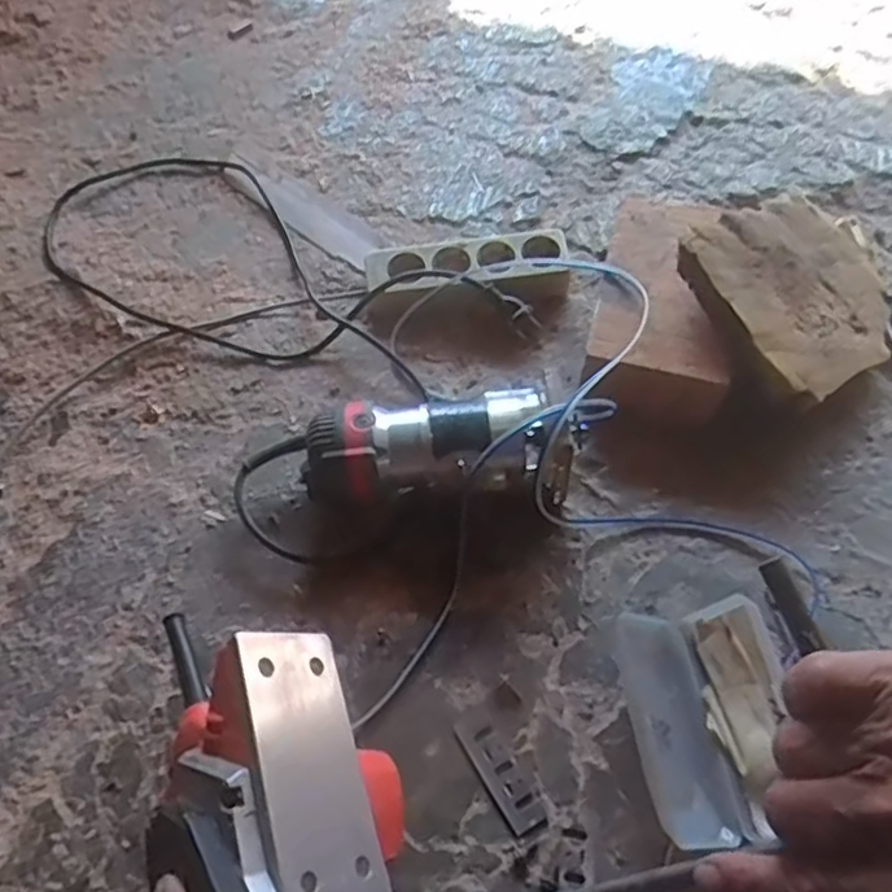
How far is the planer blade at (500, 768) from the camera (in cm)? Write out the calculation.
Opposite edges: (468, 715), (536, 829)
True size ≈ 9.2 cm
Size in pixels = sqrt((536 - 468)^2 + (829 - 715)^2) = 133 px
Focal length ≈ 780 px
Distance = focal length * true size / size in pixels = 780 * 9.2 / 133 = 54.0 cm
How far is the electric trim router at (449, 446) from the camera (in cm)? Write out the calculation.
Opposite edges: (306, 447), (576, 444)
True size ≈ 21.9 cm
Size in pixels = sqrt((576 - 306)^2 + (447 - 444)^2) = 270 px
Distance = focal length * true size / size in pixels = 780 * 21.9 / 270 = 63.3 cm
